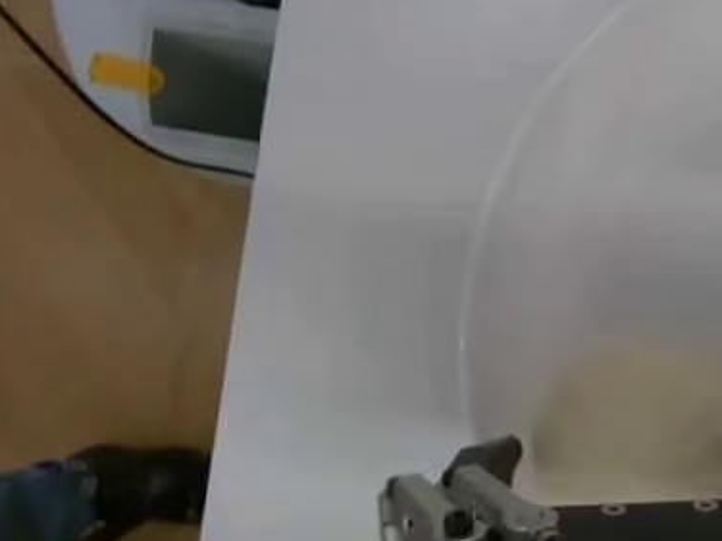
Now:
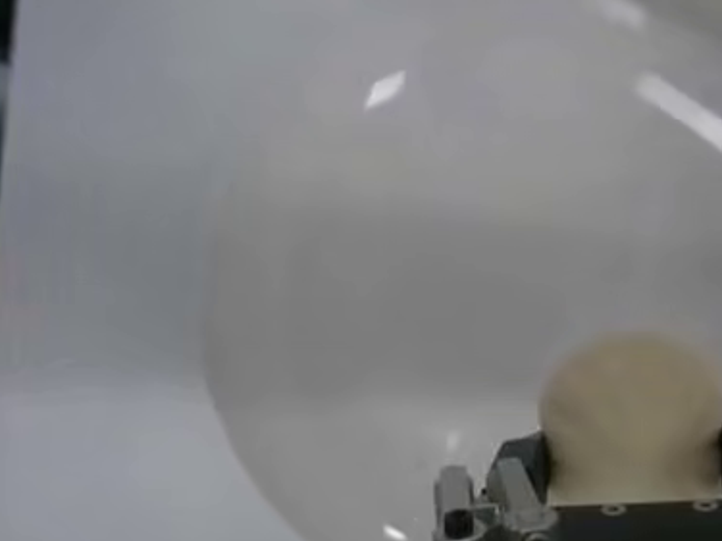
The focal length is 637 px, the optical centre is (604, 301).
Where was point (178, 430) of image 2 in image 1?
[425, 451]
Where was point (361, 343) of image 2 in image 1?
[651, 373]
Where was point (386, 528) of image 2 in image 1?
out of view
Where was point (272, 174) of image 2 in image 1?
[566, 142]
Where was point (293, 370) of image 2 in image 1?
[565, 397]
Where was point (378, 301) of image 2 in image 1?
[678, 320]
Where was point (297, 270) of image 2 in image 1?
[583, 270]
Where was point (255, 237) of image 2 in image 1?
[537, 224]
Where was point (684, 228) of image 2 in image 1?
out of view
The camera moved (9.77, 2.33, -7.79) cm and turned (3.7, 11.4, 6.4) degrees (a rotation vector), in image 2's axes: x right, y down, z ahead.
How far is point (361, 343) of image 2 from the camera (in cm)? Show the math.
Same point in image 1: (651, 373)
Lens distortion: small
Without the rotation = (651, 373) rotated by (-3.7, -11.4, -6.4) degrees = (534, 417)
Shift in x = 534 - 361 = 173 px
Pixels from centre = 534 - 604 = -70 px
Depth = (focal length * move right - pixels from centre * move ahead) / shift = (637 * 9.77 - (-70) * (-7.79)) / 173 = (6223.49 - 545.3) / 173 = 5678.19 / 173 = 32.8 cm
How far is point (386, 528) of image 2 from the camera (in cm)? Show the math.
Same point in image 1: out of view, so can't triangulate
Depth ~ 32.1 cm
